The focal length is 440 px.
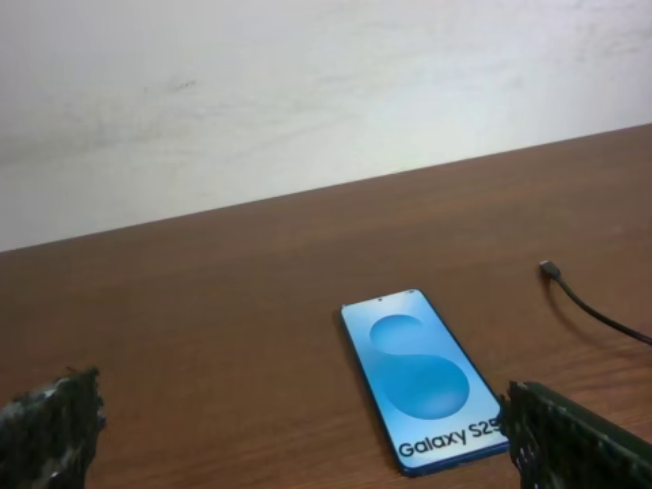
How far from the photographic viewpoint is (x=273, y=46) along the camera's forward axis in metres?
0.539

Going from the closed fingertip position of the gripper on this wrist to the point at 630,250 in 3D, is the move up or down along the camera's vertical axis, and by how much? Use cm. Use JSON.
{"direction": "up", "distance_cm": 2.8}

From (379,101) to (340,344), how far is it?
36.7 centimetres

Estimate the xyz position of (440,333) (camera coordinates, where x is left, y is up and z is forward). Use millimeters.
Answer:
(-88, -68, 341)

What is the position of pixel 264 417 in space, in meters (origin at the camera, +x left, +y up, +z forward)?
(0.043, -0.120, 0.303)

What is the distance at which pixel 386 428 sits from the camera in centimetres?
27.8

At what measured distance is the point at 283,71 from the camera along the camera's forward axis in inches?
21.81

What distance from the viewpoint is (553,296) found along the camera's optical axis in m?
0.375

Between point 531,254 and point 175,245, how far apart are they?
1.315ft

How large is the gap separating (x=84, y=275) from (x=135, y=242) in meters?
0.078

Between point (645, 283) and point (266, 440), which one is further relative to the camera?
point (645, 283)

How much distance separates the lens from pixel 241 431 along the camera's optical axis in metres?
0.295

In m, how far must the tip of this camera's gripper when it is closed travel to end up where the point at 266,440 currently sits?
0.216

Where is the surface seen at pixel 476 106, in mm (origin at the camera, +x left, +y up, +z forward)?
(-209, 193, 624)

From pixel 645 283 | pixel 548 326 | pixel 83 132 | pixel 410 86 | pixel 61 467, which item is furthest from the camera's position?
pixel 410 86

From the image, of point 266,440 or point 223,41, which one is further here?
point 223,41

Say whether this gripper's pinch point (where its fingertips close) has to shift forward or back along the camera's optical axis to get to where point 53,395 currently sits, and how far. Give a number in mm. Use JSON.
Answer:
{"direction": "back", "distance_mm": 18}

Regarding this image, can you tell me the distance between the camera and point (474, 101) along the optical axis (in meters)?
0.619

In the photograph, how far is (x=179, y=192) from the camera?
1.967ft

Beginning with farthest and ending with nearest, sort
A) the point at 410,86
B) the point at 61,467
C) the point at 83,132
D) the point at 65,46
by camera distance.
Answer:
the point at 410,86 → the point at 83,132 → the point at 65,46 → the point at 61,467

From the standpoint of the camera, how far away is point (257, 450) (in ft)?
0.923

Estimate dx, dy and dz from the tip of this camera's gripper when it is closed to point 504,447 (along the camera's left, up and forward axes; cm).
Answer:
(-10.9, -8.5, 16.5)

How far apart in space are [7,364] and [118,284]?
12.9cm

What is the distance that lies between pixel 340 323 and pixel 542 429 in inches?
11.57

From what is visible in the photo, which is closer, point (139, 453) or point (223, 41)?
point (139, 453)

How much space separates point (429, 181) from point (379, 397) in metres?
0.376

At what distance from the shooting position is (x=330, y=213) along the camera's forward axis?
1.845 feet
